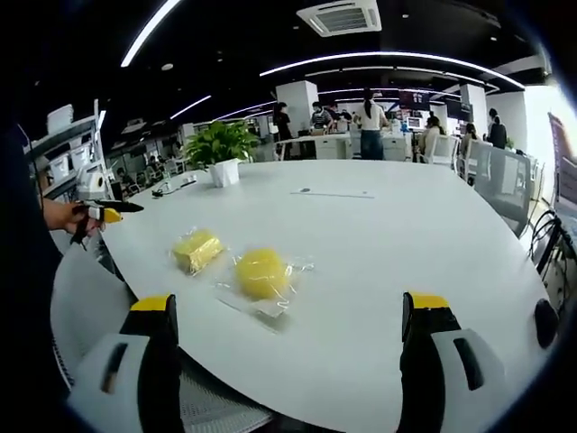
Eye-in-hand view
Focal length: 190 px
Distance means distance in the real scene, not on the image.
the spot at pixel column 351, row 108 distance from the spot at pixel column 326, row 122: 1.98 metres.
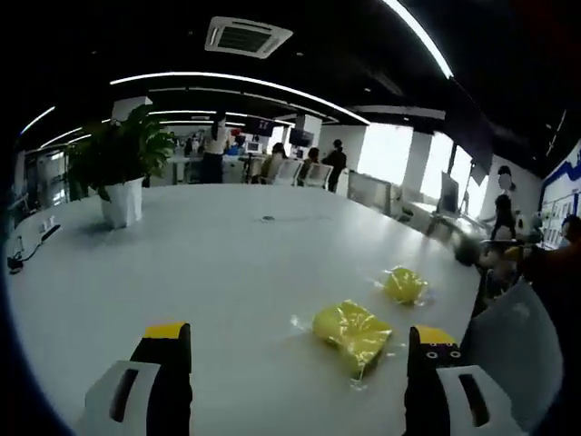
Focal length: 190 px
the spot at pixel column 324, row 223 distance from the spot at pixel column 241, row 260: 0.32 metres.
